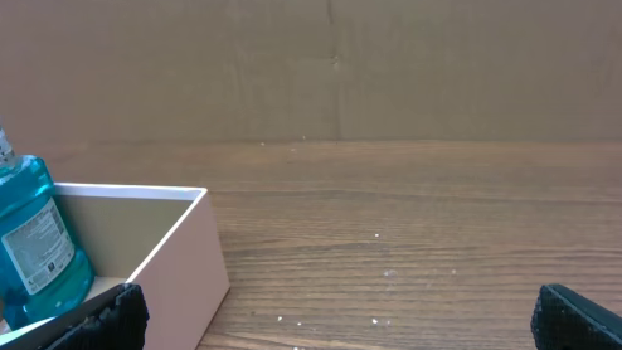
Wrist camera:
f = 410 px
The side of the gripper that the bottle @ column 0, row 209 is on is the left.
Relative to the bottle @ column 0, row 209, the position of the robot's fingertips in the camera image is lower.
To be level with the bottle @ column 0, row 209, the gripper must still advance 17.1 cm.
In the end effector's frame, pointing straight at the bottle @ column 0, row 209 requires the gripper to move down.
